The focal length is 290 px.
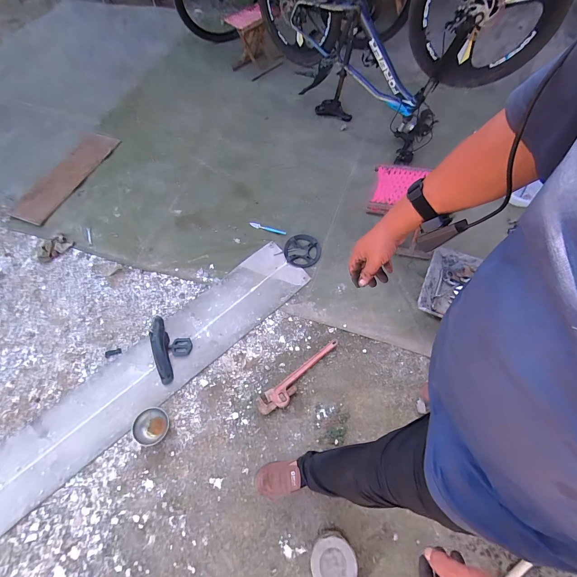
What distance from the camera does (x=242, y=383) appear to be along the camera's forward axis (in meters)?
1.184

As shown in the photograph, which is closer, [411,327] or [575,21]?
[411,327]

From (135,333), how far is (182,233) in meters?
0.579

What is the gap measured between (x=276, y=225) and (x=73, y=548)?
4.767 ft

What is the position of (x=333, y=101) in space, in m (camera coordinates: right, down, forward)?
(0.278, -1.170, 1.820)

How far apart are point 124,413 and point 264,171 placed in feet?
4.718

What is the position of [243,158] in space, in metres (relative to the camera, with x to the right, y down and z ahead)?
(-0.274, -0.799, 1.792)

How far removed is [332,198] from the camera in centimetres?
153.8

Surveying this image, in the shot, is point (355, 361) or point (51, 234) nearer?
point (355, 361)

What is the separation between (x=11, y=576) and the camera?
3.017 ft

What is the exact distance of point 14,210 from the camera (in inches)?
64.96

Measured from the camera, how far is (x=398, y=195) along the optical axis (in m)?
1.166

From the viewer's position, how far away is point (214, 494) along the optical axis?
3.326ft

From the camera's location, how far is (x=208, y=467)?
3.454ft

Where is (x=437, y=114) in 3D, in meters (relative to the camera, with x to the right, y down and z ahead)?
(0.865, -1.009, 1.687)

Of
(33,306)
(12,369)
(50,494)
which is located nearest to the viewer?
(50,494)

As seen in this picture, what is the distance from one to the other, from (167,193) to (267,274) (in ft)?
2.662

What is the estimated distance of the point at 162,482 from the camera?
40.76 inches

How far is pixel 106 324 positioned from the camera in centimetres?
133.3

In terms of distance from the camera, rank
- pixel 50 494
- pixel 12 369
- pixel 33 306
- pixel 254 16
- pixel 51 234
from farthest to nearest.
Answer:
1. pixel 254 16
2. pixel 51 234
3. pixel 33 306
4. pixel 12 369
5. pixel 50 494

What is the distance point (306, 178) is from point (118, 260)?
1.088 m

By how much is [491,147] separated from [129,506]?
1.373m

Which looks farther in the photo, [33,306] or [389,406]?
[33,306]
